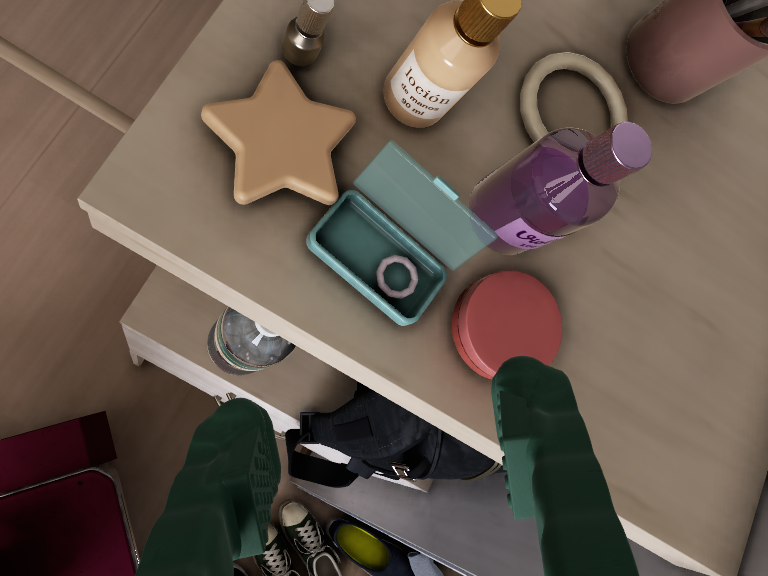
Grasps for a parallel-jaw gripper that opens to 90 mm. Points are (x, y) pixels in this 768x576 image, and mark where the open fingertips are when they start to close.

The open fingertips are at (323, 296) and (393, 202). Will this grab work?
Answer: Yes

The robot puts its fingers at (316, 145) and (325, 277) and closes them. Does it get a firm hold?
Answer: No

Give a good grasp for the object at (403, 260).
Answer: [[286, 257], [349, 169]]

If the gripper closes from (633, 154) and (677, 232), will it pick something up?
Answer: No

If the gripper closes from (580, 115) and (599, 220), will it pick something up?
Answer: Yes

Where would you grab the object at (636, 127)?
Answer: [[569, 127], [612, 207]]

